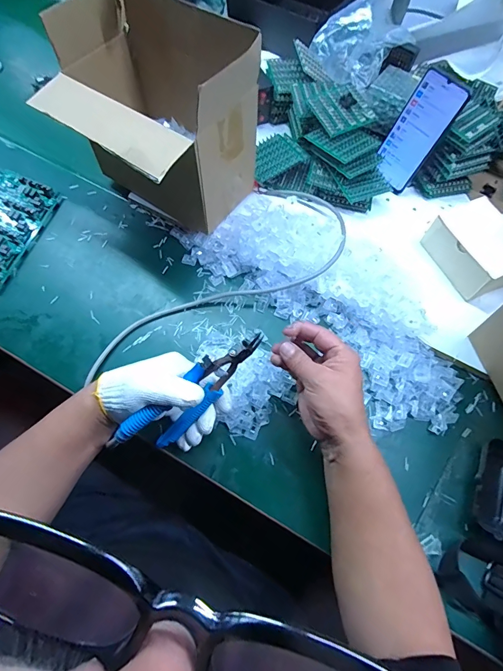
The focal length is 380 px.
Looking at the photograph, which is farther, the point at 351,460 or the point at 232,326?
the point at 232,326

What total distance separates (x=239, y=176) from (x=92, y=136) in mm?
204

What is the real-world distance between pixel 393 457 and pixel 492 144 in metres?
0.508

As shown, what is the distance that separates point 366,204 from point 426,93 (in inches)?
6.71

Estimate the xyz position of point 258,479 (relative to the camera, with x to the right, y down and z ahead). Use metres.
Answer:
(0.009, 0.181, 0.482)

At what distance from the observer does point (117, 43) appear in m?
0.516

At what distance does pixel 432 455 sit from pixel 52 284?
0.569 m

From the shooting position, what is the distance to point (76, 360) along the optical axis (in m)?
0.514

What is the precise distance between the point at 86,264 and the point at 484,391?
0.596 metres

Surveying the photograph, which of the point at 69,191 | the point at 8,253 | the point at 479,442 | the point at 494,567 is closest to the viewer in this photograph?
the point at 494,567

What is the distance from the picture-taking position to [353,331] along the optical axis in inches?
21.06

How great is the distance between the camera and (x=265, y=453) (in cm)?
48.7

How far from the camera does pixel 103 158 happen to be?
0.595 m

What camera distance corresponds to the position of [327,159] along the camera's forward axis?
60.4 cm

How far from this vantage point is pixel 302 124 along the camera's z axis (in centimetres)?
61.3

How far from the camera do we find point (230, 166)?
52.1 cm

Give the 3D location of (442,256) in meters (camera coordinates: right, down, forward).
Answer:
(0.284, -0.119, 0.569)

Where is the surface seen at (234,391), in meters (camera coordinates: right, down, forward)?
(-0.022, 0.071, 0.483)

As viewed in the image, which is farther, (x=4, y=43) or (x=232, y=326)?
(x=4, y=43)

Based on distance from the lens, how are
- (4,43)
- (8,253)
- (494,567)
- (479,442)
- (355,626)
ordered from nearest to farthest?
(355,626) → (494,567) → (479,442) → (8,253) → (4,43)

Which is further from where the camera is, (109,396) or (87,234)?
(87,234)

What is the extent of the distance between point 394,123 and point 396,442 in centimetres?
49.1

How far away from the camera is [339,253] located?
0.539 m
